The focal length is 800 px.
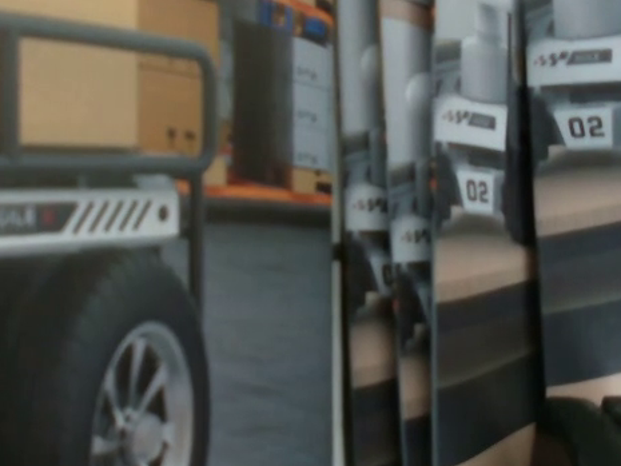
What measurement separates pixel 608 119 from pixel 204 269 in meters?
0.07

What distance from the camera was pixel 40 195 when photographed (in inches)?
2.94

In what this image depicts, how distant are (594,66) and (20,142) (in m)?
0.08

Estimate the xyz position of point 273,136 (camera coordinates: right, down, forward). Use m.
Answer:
(-0.004, -0.011, 0.096)

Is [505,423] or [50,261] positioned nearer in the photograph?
[50,261]

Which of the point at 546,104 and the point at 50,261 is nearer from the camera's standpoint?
the point at 50,261

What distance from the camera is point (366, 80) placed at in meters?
0.11

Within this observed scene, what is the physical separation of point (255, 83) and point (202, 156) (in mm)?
12

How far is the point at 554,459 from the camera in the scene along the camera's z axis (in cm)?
12.6

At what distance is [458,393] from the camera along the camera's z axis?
0.12 metres

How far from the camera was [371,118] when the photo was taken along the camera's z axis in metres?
0.11

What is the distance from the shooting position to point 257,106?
9.4 centimetres

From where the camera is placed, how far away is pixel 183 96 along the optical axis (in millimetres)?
86

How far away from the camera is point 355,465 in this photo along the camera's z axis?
9.1cm

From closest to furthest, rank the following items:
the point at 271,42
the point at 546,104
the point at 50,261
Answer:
the point at 50,261 → the point at 271,42 → the point at 546,104

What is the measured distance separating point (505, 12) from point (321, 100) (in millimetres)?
34

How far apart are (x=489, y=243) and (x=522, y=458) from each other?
0.04 metres

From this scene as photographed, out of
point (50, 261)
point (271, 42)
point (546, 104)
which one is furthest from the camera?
point (546, 104)

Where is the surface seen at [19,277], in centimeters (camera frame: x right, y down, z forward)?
(-2.7, 0.4, 7.3)

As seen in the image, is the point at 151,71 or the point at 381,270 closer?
the point at 151,71

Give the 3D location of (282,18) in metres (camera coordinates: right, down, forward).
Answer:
(-0.003, -0.026, 0.098)

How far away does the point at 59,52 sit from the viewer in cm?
7.7

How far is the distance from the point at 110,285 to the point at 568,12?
0.07 m
